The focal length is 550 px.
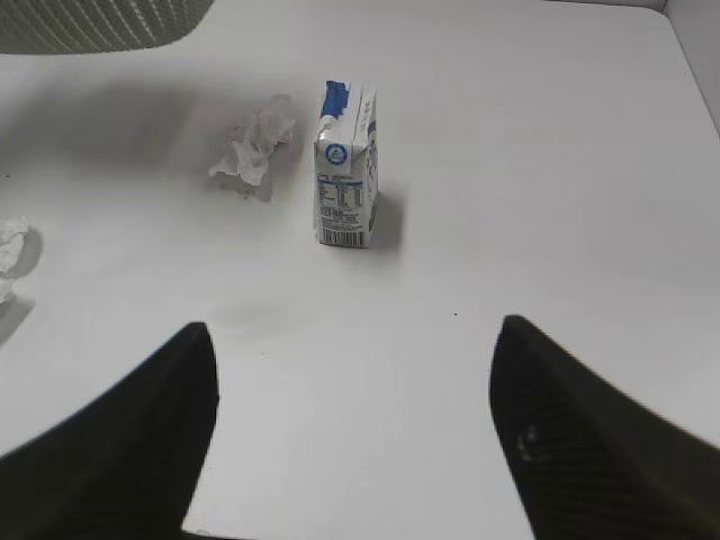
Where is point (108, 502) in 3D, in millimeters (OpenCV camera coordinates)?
(-32, 32, 71)

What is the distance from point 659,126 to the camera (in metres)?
0.51

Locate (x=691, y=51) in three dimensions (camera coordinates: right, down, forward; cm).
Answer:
(33.8, -20.4, 57.1)

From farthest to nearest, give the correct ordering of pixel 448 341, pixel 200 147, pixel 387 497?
pixel 200 147 > pixel 448 341 > pixel 387 497

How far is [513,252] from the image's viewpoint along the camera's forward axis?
415 mm

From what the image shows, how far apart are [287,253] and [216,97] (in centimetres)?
20.1

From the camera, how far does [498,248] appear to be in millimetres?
418

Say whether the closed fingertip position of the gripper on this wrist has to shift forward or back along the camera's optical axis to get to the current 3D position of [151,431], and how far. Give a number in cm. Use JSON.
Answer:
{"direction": "back", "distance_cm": 3.5}

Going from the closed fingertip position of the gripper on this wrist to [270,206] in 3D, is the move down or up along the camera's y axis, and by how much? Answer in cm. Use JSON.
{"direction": "up", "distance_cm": 6.0}

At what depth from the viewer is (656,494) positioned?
0.203ft

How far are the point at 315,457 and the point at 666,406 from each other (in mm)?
217

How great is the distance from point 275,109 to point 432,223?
16.2cm

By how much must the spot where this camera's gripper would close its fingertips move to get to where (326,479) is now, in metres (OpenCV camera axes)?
(-0.019, 0.105, 0.193)

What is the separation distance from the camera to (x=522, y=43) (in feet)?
1.91

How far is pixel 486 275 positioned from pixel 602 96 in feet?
0.82

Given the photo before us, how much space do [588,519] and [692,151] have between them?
0.50 metres

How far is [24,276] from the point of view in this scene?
394 millimetres

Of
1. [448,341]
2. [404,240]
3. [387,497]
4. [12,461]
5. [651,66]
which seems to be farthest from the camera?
[651,66]

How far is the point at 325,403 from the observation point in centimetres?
34.1

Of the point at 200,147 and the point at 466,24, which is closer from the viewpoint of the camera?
the point at 200,147

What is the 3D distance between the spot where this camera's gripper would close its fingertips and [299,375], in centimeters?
24.1

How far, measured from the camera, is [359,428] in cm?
33.2

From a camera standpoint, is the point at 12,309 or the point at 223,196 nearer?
the point at 12,309

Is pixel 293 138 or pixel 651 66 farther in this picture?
pixel 651 66

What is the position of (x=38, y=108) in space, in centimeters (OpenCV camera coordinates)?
(-29.4, -12.8, 50.7)

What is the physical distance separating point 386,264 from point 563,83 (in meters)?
0.28

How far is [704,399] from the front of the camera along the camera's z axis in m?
0.35
